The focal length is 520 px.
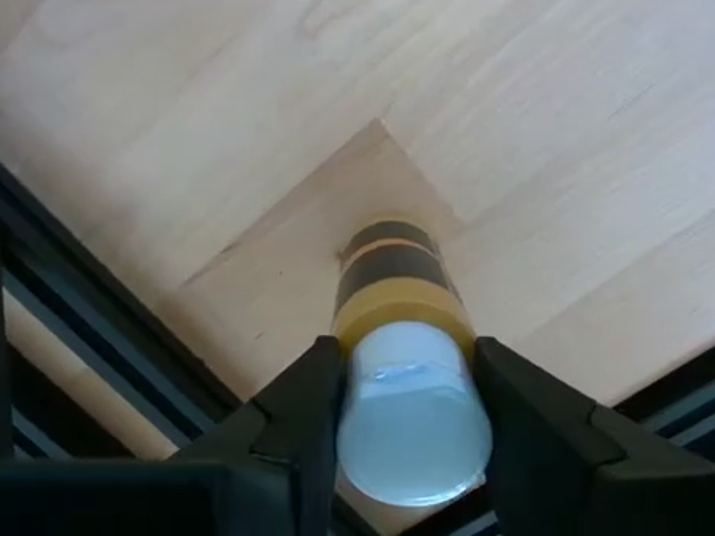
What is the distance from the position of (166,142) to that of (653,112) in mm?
158

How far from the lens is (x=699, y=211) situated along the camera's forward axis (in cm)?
17.4

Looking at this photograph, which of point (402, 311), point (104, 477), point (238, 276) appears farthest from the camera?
point (238, 276)

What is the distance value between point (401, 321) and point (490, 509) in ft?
0.485

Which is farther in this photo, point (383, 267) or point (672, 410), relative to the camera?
point (672, 410)

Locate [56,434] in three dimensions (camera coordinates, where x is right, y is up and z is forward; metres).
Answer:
(-0.114, -0.063, 0.193)

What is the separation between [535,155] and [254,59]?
9.5cm

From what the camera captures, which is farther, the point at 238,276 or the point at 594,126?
the point at 238,276

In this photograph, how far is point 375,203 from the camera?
0.578 feet

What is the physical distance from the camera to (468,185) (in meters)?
0.173

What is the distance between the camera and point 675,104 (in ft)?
0.533

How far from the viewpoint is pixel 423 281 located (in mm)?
114

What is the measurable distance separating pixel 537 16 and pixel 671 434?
0.534ft

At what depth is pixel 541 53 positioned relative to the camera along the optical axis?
15.9 cm

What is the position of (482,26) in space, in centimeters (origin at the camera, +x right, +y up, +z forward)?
(3.8, 7.4, 15.7)

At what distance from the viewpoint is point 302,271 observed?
7.30 inches

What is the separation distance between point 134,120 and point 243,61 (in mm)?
41

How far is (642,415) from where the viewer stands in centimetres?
19.9

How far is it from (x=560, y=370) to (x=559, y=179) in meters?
0.074

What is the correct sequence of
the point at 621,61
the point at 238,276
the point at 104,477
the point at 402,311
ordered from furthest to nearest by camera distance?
the point at 238,276 > the point at 621,61 > the point at 402,311 > the point at 104,477

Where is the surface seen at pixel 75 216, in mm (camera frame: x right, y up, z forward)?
(-99, 18, 181)

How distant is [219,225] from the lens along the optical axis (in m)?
0.181
